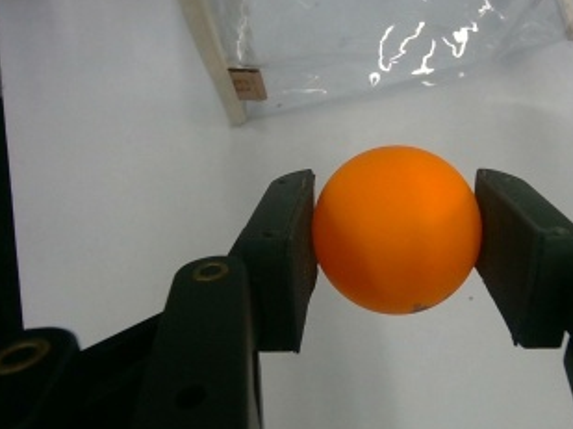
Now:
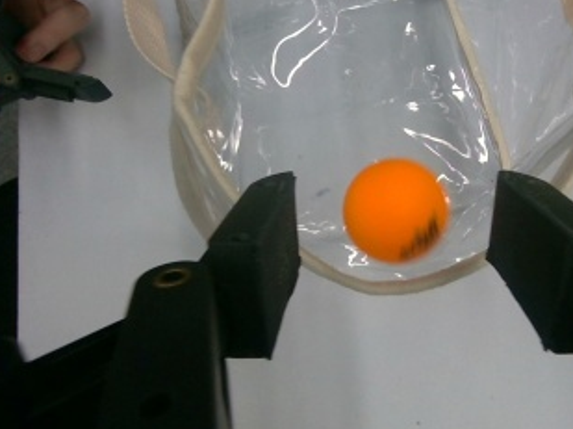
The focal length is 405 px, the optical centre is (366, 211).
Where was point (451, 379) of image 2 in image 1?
hidden
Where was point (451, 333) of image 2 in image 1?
hidden
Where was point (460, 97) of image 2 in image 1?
out of view
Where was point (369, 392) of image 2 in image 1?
hidden
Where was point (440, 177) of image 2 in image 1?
[483, 17]
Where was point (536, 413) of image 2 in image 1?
out of view
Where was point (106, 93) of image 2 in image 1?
out of view
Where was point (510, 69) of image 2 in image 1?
out of view
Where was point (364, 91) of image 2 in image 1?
out of view
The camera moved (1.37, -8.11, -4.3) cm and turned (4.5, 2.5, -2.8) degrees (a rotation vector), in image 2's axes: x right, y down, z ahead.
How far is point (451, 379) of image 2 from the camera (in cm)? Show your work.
In image 1: hidden, so can't triangulate
Depth by eye: about 30.7 cm
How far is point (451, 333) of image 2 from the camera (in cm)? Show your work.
In image 1: hidden, so can't triangulate
Depth by eye: about 31.4 cm
